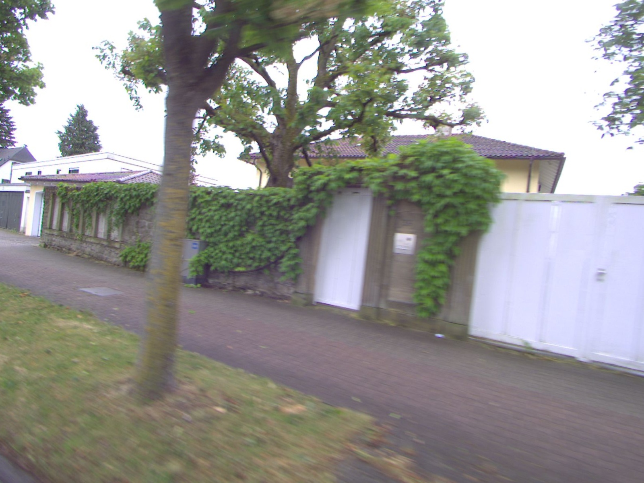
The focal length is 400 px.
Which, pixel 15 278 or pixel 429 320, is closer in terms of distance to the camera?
pixel 429 320

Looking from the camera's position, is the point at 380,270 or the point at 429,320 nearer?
the point at 429,320

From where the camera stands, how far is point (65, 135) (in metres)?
55.6

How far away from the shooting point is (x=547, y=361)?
215 inches

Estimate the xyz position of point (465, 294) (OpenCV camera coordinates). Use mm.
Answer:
(2165, 774, 6041)

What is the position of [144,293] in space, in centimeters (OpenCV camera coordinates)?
(-328, 92, 721)

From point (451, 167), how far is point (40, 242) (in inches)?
669

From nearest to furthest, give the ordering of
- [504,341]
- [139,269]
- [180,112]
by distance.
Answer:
[180,112], [504,341], [139,269]

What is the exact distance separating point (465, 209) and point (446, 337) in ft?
6.10

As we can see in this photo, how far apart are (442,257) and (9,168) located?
70.3m

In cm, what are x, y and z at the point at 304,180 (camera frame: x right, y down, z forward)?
(-33, -109, 743)

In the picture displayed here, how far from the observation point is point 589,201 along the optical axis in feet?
18.5

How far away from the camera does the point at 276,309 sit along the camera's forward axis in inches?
268

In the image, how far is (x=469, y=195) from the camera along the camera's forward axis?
5906 mm

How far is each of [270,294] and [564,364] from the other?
508cm

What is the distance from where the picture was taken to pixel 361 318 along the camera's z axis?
22.3 feet

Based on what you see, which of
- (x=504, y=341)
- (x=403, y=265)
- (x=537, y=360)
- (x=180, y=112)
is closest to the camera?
(x=180, y=112)

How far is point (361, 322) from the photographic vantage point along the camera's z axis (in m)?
6.50

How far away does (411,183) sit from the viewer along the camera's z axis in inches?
255

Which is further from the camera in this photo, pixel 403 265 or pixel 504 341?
pixel 403 265

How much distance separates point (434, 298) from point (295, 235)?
9.21ft

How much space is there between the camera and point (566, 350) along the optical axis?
565cm

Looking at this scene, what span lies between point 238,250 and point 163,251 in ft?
18.4
